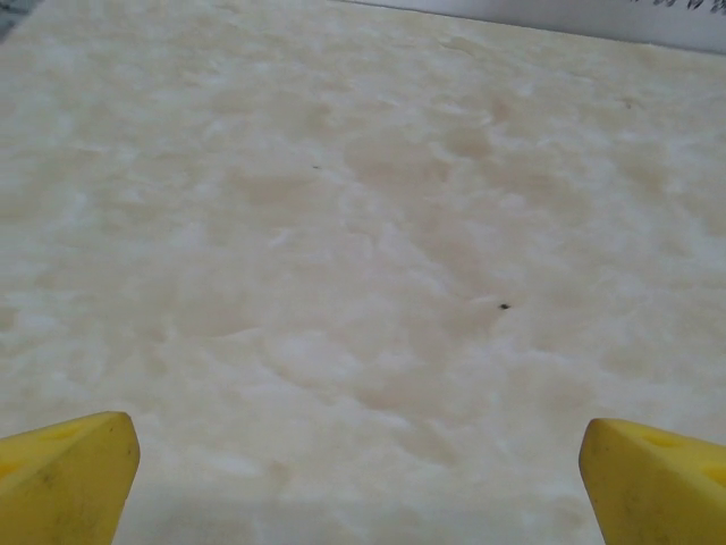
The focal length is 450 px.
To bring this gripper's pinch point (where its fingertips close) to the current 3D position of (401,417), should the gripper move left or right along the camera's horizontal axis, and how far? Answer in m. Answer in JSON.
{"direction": "right", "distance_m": 0.020}

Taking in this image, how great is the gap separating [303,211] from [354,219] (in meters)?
0.031

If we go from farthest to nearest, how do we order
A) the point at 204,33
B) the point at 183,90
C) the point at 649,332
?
the point at 204,33, the point at 183,90, the point at 649,332

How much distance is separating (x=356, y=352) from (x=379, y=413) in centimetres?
3.1

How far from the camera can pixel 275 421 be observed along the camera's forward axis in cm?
19.3

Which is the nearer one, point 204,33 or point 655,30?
point 204,33

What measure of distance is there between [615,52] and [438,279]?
0.358 metres

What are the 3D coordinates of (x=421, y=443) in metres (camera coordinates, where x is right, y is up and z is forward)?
(0.029, -0.073, 0.195)

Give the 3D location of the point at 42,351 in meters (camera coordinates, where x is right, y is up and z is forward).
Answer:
(-0.142, -0.034, 0.200)

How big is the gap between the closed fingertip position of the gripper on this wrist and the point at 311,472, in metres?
0.102

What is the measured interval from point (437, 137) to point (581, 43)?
240 mm

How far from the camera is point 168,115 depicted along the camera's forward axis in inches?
12.03

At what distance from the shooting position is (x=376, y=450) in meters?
0.191

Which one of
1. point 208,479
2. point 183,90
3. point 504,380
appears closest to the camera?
point 208,479

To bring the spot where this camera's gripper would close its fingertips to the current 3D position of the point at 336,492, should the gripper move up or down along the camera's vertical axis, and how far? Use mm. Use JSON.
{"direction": "down", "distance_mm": 53}

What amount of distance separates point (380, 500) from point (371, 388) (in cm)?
4.7

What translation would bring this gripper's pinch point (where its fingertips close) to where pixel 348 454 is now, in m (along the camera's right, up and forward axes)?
(-0.004, -0.041, 0.095)

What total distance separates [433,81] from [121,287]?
0.286 m

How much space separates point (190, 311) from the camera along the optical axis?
0.220 m

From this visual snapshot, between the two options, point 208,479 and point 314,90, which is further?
point 314,90

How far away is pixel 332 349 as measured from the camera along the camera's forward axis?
217 mm

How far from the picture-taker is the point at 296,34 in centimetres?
38.6

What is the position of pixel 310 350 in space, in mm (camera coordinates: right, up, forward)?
(-22, -36, 215)

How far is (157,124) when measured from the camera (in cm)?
29.9

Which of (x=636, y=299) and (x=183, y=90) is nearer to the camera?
(x=636, y=299)

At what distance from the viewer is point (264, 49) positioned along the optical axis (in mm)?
367

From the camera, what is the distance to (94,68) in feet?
1.072
